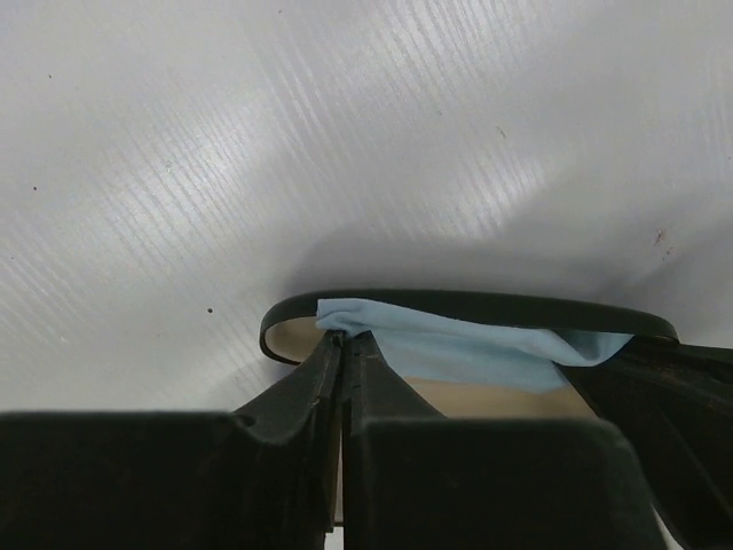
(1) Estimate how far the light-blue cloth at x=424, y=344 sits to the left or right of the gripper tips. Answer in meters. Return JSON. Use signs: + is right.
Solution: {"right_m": 0.027}
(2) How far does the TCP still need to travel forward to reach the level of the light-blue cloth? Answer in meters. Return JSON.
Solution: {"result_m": 0.008}
